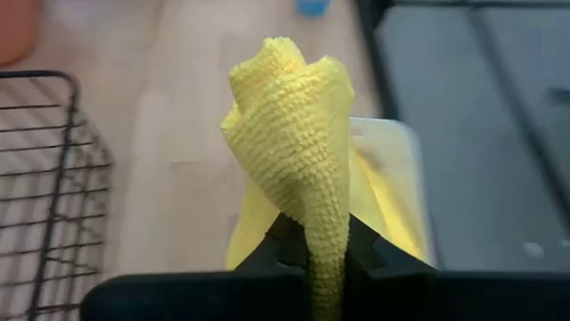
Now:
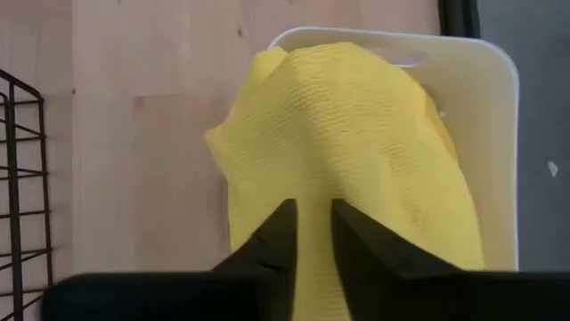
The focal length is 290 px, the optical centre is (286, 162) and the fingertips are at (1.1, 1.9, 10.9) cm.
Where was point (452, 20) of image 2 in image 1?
[386, 108]
